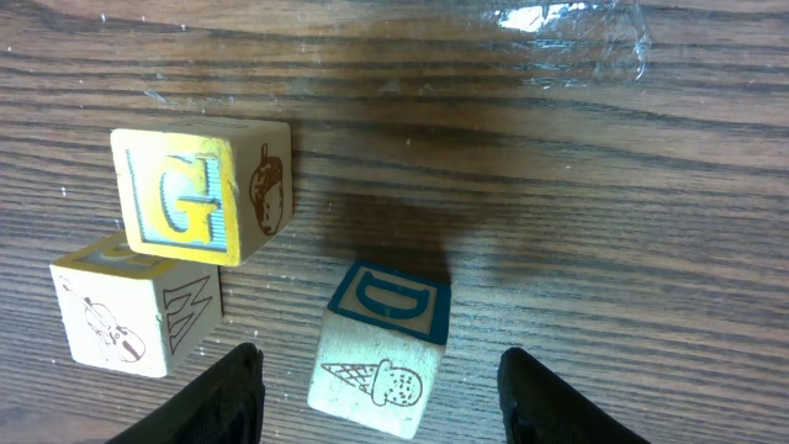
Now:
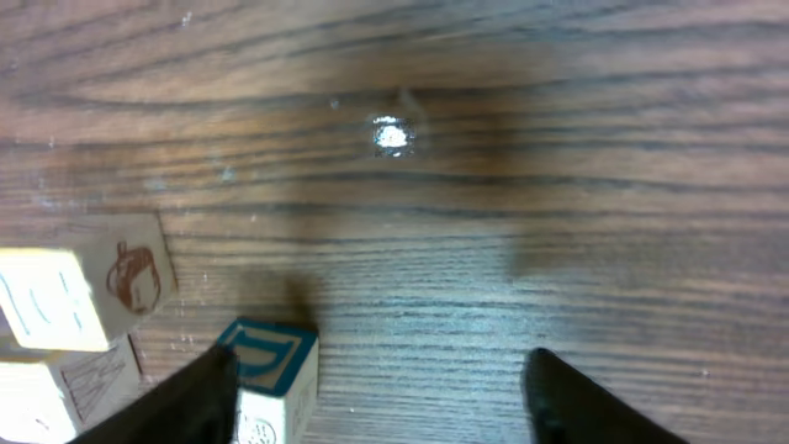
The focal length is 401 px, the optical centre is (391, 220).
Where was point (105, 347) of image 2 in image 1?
[236, 262]
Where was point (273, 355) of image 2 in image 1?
[412, 301]
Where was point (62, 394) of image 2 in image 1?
[160, 315]
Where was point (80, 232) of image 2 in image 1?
[218, 126]
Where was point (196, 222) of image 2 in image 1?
[334, 139]
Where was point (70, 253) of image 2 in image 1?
[226, 142]
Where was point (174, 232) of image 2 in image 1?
[305, 148]
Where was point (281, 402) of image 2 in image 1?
[435, 352]
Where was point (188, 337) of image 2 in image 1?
[289, 275]
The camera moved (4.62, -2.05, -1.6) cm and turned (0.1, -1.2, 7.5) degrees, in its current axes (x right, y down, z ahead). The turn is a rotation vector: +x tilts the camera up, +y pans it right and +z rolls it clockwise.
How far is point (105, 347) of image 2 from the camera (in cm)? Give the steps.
Same point in image 1: (236, 262)
Lens distortion: small
Corrected for the turn = (236, 262) rotated by (-0.1, 1.2, -7.5) degrees = (252, 282)
Disparity in x = 252 - 105 = 147 px
Pixels from centre = 252 - 391 = -139 px
Depth = (focal length * move right - pixels from centre * move ahead) / disparity = (401 * 4.62 - (-139) * (-1.6)) / 147 = (1852.62 - 222.4) / 147 = 1630.22 / 147 = 11.1 cm
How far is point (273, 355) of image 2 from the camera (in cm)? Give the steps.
Same point in image 1: (412, 301)
Lens distortion: small
Corrected for the turn = (412, 301) rotated by (-0.1, 1.2, -7.5) degrees = (431, 298)
Disparity in x = 431 - 273 = 158 px
Pixels from centre = 431 - 391 = 40 px
Depth = (focal length * move right - pixels from centre * move ahead) / disparity = (401 * 4.62 - 40 * (-1.6)) / 158 = (1852.62 - (-64)) / 158 = 1916.62 / 158 = 12.1 cm
